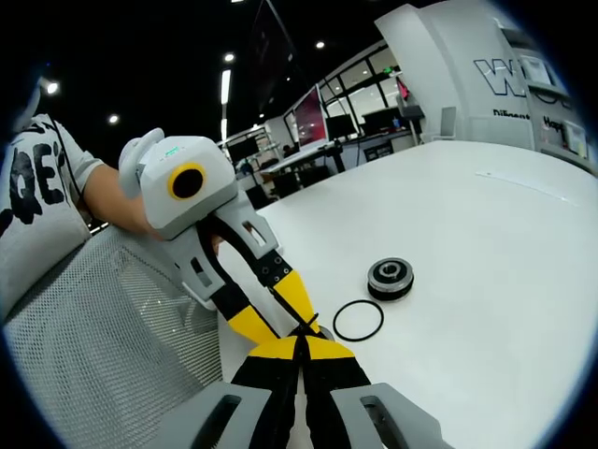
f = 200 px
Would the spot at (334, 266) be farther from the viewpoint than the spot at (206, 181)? Yep
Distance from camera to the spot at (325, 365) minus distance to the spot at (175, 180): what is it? Close to -34 millimeters.
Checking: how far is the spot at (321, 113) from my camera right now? 596 millimeters from the camera.
